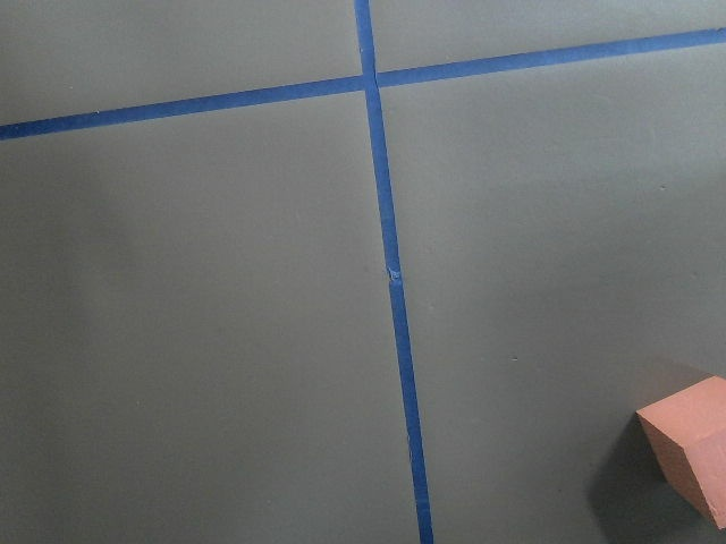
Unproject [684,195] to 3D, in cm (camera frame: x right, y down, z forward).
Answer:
(21.9, -5.4, 35.9)

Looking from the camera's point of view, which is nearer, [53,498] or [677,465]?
[677,465]

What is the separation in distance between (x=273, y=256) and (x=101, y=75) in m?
0.168

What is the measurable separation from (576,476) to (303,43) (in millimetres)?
357

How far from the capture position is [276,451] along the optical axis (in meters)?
0.377

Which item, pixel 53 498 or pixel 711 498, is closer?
pixel 711 498

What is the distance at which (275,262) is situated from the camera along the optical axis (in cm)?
36.6

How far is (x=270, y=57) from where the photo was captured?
35.4cm

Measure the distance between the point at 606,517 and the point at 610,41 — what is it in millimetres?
333

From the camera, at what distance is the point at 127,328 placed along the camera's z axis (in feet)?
1.215

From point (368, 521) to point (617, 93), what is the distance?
345 millimetres

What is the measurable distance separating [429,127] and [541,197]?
90mm

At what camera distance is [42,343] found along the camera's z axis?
1.220 ft

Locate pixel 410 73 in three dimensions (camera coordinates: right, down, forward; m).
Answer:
(0.031, -0.136, 0.354)

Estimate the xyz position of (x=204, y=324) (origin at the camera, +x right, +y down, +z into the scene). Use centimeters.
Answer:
(-11.1, 3.5, 37.0)

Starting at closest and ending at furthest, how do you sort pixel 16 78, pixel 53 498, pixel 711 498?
pixel 711 498, pixel 16 78, pixel 53 498

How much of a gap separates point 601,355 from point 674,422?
60mm

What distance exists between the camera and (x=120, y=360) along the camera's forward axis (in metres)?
0.373

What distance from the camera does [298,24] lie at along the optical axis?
0.352 meters

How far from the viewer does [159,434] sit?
377mm

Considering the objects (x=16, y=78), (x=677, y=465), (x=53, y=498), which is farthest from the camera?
(x=53, y=498)

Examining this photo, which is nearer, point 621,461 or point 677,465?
point 677,465

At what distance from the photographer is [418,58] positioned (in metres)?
0.354
